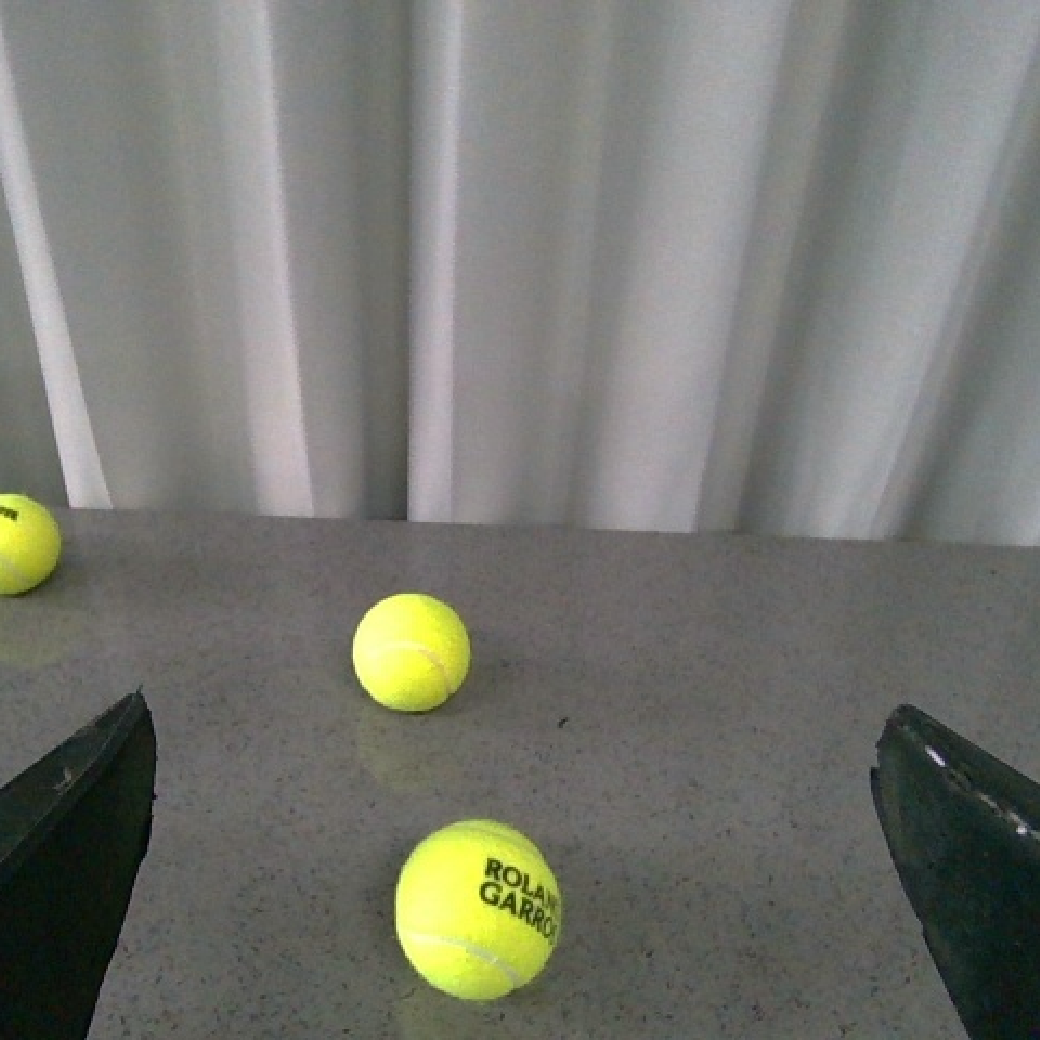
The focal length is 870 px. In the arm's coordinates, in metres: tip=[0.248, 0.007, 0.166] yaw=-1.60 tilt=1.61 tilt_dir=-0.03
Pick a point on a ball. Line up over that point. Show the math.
Ball: at (475, 906)
Where the gripper would land: below the picture
Gap right in the picture ≈ 0.006 m
Gap up in the picture ≈ 0.149 m
Picture right, in the arm's axes = (cos(yaw), sin(yaw)) = (cos(-1.60), sin(-1.60)) = (-0.029, -1.000)
Picture up, in the arm's axes = (-sin(yaw), cos(yaw)) = (1.000, -0.029)
Move = gap right · picture right + gap up · picture up = 0.006 · (-0.029, -1.000) + 0.149 · (1.000, -0.029) = (0.149, -0.010) m
Goal = tip + move = (0.248, 0.007) + (0.149, -0.010) = (0.397, -0.003) m
Length of the move = √(0.149² + (-0.010)²) = 0.149 m
Lined up before the move (within 0.02 m)? 0.149 ≥ 0.02, so no
